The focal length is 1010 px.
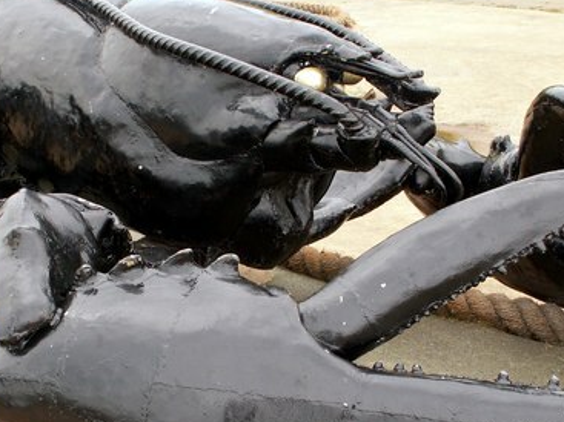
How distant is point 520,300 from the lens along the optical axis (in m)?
3.06

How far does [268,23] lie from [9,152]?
32.2 inches

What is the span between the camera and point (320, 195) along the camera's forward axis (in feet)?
8.35

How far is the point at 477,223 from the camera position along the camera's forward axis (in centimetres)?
194

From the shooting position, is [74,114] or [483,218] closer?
[483,218]

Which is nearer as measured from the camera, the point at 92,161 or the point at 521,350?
the point at 92,161

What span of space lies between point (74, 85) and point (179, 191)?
14.7 inches

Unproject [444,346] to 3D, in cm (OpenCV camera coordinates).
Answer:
(49, 40, 304)

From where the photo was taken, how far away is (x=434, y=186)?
9.01ft

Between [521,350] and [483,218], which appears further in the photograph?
[521,350]

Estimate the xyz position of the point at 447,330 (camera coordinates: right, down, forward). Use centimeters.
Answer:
(51, 37, 313)

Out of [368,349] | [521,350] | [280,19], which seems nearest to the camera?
[368,349]

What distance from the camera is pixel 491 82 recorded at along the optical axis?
7.57 metres

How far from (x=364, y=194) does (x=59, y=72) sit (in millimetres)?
912

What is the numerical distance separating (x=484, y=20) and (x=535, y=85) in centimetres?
333

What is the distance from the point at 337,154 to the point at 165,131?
40 cm

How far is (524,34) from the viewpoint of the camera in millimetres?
9726

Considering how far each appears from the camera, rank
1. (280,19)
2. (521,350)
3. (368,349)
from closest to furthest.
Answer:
(368,349)
(280,19)
(521,350)

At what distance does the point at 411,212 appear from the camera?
487cm

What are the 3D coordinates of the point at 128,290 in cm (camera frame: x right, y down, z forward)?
(-29, 15, 190)

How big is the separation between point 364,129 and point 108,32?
0.70 m

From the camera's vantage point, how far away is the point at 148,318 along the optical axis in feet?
6.05

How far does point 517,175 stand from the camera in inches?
105
